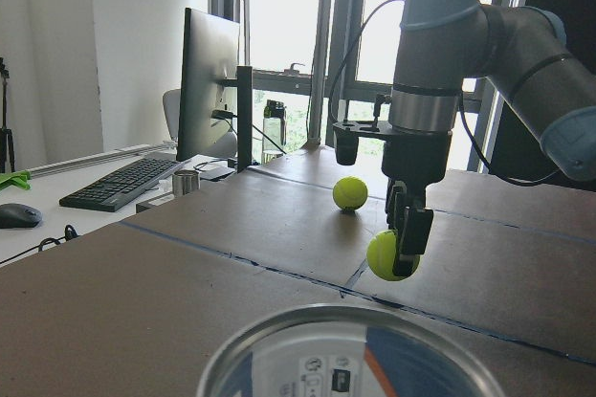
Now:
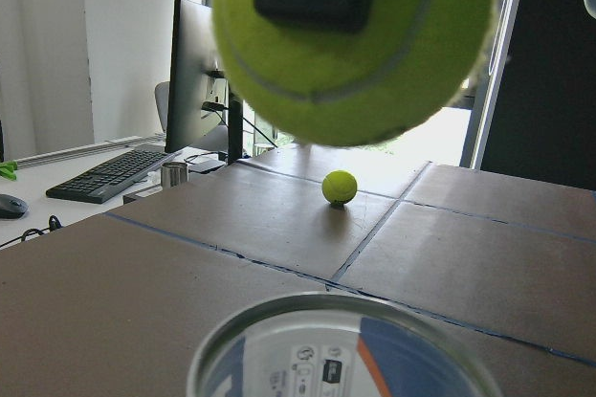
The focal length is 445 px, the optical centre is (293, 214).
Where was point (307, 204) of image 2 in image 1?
[318, 210]
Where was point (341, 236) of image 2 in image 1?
[353, 242]
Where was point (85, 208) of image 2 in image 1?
[99, 216]
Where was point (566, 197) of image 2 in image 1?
[577, 200]
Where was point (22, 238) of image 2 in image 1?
[39, 247]
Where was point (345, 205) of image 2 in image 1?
[356, 211]
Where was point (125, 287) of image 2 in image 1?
[143, 295]
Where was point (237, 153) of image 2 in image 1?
[247, 160]
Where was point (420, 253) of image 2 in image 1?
[432, 259]
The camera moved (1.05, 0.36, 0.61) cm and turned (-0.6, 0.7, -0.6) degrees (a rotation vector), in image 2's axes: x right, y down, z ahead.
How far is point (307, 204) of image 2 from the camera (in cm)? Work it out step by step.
Match in image 1: (318, 210)
Lens distortion: small
Corrected for the turn = (318, 210) rotated by (0.6, -0.7, 0.6) degrees = (313, 206)
Disparity in x = 313 - 307 = 6 px, too small to triangulate
Estimated depth ≈ 84.5 cm
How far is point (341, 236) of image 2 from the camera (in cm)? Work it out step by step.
Match in image 1: (353, 242)
Lens distortion: small
Corrected for the turn = (353, 242) rotated by (0.6, -0.7, 0.6) degrees = (347, 238)
Disparity in x = 347 - 341 = 6 px, too small to triangulate
Estimated depth ≈ 71.6 cm
